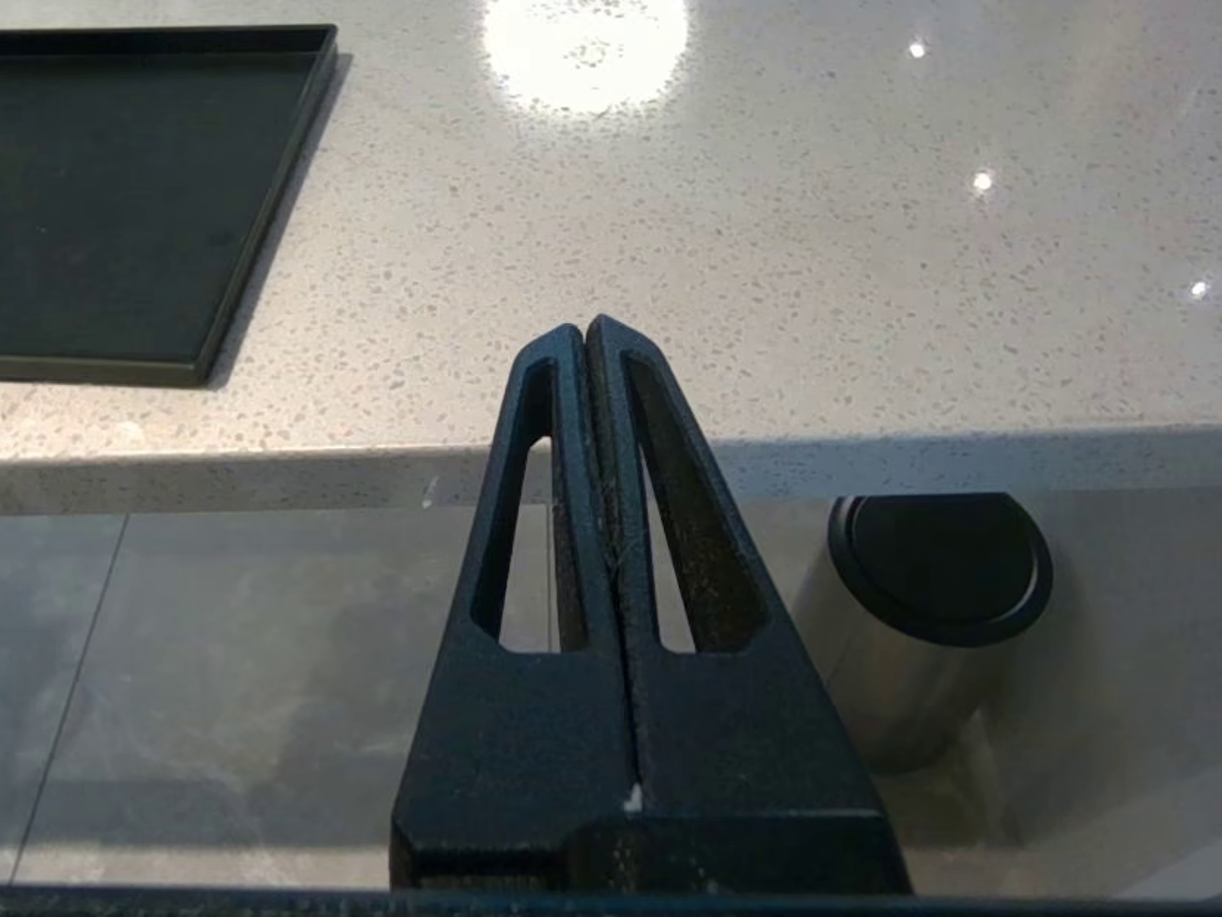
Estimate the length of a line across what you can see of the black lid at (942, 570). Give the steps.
True span ≈ 18.3 cm
Edge pixels: (836, 570), (1050, 570)
Span in pixels = 1050 − 836 = 214 px
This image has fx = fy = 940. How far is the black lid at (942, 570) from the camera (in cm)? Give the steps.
Distance = focal length × true span / span in pixels = 940 × 18.3 / 214 = 80.4 cm
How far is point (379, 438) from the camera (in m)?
0.322
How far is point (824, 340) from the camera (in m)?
0.344
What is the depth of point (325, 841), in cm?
95.3
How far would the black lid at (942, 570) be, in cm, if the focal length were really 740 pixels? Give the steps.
Distance = focal length × true span / span in pixels = 740 × 18.3 / 214 = 63.3 cm
